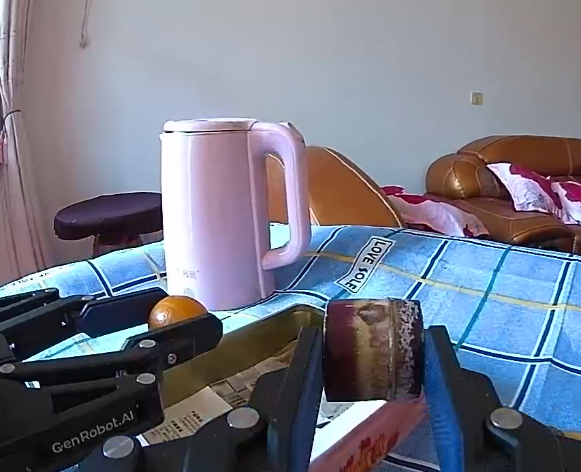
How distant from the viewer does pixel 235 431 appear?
7.8 cm

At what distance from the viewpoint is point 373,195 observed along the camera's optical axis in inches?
50.20

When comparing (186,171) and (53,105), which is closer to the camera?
(186,171)

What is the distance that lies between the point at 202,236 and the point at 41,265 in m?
1.938

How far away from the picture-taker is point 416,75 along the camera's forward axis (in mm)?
2449

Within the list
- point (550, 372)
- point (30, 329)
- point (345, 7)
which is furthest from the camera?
point (345, 7)

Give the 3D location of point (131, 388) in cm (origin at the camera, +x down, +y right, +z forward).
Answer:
(5.2, -5.7, 13.3)

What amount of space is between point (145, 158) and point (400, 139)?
5.131 feet

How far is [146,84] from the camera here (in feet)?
7.077

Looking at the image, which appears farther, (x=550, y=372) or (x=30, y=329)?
(x=550, y=372)

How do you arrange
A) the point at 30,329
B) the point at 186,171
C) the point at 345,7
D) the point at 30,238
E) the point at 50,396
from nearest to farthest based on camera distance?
the point at 50,396 → the point at 30,329 → the point at 186,171 → the point at 30,238 → the point at 345,7

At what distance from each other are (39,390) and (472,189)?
2.472 metres

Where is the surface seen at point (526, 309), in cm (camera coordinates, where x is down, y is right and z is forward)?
(7.8, 24.0, 37.7)

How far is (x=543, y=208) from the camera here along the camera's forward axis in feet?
6.537

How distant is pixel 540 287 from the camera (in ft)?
1.267

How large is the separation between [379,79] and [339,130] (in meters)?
0.413

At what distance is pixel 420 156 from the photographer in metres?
2.595

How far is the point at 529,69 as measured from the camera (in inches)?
102.01

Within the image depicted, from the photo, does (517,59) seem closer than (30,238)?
No

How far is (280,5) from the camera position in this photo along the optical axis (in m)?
2.188

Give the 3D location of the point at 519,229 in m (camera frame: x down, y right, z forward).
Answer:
(-0.028, 1.110, 1.826)

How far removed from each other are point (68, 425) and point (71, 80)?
97.11 inches

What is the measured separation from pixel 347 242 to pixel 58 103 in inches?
86.93
